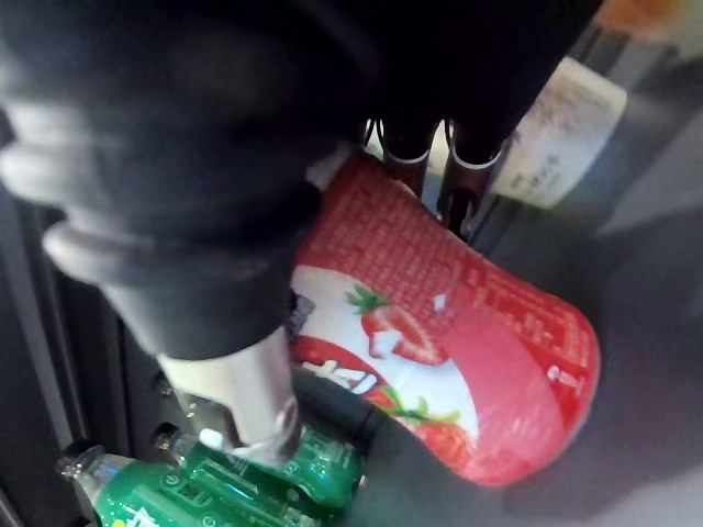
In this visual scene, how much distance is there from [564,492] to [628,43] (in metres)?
0.203

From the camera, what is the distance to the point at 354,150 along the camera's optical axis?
0.304 feet

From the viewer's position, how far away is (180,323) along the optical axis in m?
0.061

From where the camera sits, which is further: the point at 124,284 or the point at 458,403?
the point at 458,403

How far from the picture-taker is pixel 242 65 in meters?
0.043

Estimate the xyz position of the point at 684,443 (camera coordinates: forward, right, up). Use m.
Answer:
(0.065, 0.069, -0.034)

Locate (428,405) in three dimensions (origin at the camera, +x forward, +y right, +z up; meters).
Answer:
(0.089, 0.023, -0.034)

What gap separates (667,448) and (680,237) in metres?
0.056

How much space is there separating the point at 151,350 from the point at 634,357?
0.117m

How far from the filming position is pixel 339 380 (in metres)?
0.089

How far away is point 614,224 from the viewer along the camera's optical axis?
11.8 cm

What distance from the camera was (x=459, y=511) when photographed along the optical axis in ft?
0.435

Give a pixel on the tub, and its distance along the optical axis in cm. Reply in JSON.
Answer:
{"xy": [461, 351], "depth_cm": 8.7}

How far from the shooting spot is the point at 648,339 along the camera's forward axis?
0.085 meters

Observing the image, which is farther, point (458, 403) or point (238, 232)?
point (458, 403)

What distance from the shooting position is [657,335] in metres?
0.083
